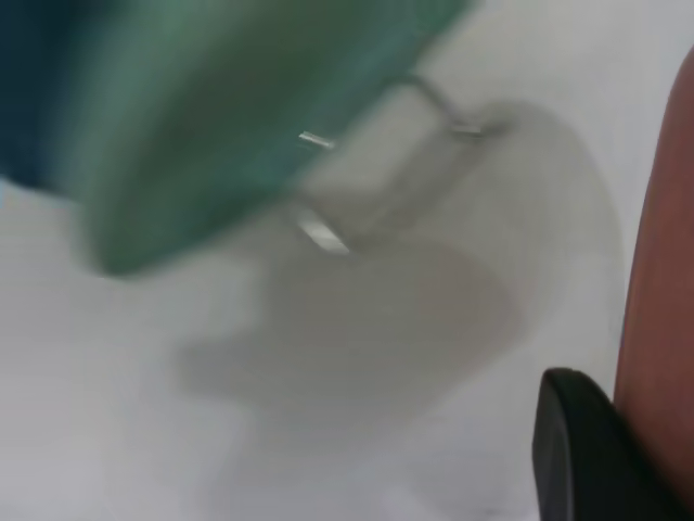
What's the distance to the green plate at (x=239, y=130) from the camera position?
A. 25.9 inches
B. 6.4 inches
C. 10.2 inches
D. 16.3 inches
=> C
What depth would a depth sensor at the camera report for the surface at (x=441, y=295)?
A. 13.1 inches
B. 7.7 inches
=> A
depth of the surface at (x=423, y=426)
A. 7.2 inches
B. 13.2 inches
=> B
Distance between the surface at (x=441, y=295) and the green plate at (x=239, y=130) please
A. 5.3 inches
B. 2.7 inches
=> A
Tell me the distance from the viewpoint to the surface at (x=234, y=481).
A. 42.7 inches
B. 13.2 inches
C. 77.0 inches
D. 23.7 inches
=> B
Check: the surface at (x=249, y=459) nearer than 7.1 inches to camera?
A. Yes
B. No
=> B
